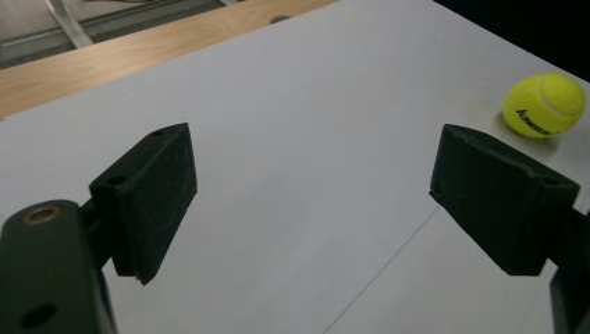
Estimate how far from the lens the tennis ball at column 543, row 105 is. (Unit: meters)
0.293 m.
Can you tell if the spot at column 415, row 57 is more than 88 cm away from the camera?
No.
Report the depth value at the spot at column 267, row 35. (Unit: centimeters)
38.3 cm.
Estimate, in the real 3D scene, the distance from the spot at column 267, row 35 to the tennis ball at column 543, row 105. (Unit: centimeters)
31.1 cm.
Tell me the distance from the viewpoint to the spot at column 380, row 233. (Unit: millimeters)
240 mm.
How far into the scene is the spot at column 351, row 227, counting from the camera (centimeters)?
24.0 cm.
